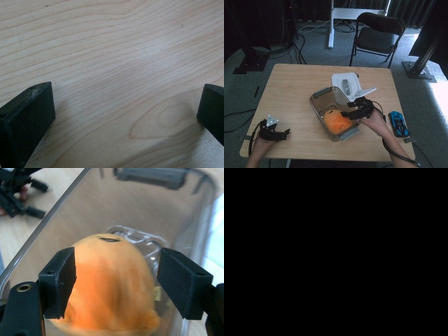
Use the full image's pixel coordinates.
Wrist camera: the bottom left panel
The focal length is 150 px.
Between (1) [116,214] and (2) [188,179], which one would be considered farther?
(1) [116,214]

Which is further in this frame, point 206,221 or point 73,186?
point 73,186

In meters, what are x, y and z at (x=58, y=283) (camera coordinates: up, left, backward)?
(-0.015, 0.025, -0.070)

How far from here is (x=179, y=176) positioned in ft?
0.627

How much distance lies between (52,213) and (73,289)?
0.094m

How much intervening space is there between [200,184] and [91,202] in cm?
23.6

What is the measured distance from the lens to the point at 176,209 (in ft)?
1.052

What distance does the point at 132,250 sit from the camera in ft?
0.619

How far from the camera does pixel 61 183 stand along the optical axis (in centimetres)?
40.4

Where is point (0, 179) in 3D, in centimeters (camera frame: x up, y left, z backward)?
(13.9, 21.3, -27.5)

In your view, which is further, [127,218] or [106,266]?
[127,218]

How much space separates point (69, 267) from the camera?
0.089 meters

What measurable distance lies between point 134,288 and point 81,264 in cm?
5.9

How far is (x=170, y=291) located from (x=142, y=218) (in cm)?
24.6

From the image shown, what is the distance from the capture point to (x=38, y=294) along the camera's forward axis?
6.1 cm

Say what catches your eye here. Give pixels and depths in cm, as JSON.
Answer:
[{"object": "plush toy", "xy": [111, 283], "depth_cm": 14.3}]

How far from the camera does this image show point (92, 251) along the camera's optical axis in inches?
6.53

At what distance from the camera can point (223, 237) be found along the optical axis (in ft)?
0.918
